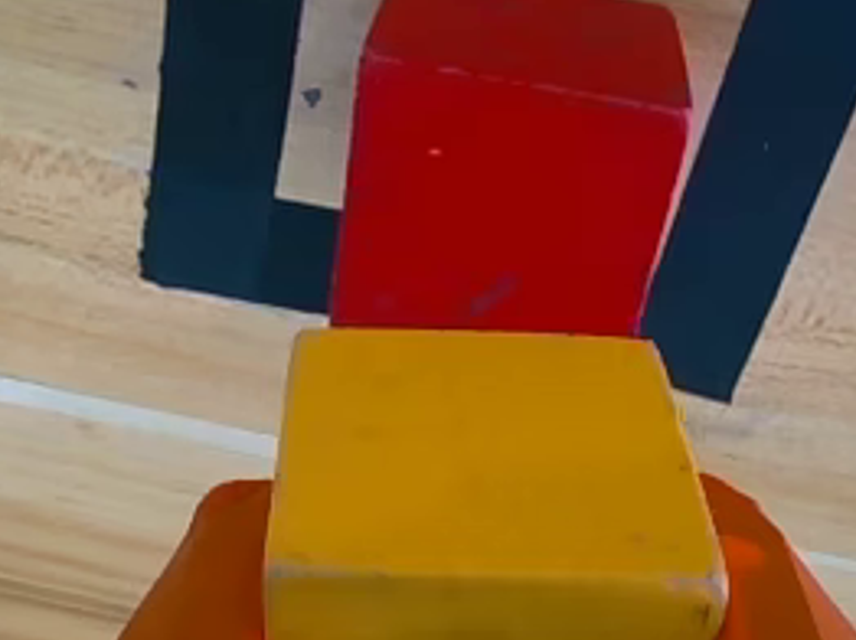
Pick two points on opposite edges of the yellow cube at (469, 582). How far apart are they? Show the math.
True span: about 4.0 cm
Edge pixels: (266, 582), (723, 582)
Span in the image = 723 - 266 = 457 px
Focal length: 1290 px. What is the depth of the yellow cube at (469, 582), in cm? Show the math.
Depth = focal length * true span / span in the image = 1290 * 4.0 / 457 = 11.3 cm
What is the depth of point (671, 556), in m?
0.115
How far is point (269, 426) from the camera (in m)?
0.231
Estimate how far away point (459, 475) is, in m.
0.122
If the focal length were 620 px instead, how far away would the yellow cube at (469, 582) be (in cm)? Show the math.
Depth = focal length * true span / span in the image = 620 * 4.0 / 457 = 5.4 cm
